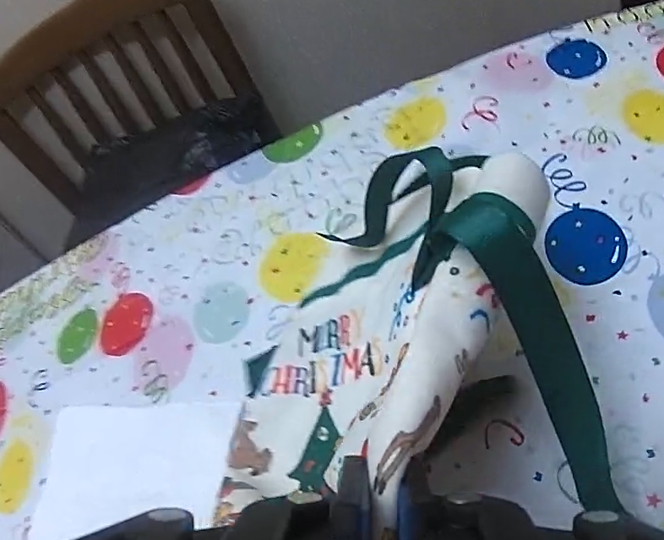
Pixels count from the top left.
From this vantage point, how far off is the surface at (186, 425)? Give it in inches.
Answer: About 11.9 inches.
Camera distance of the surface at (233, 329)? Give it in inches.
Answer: It's roughly 13.2 inches from the lens.
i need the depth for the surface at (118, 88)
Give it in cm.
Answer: Somewhere near 102.2 centimeters.
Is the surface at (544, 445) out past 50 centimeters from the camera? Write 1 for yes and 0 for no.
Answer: 0
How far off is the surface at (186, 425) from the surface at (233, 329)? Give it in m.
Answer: That's roughly 0.059 meters.
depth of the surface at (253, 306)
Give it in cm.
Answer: Somewhere near 33.9 centimeters.
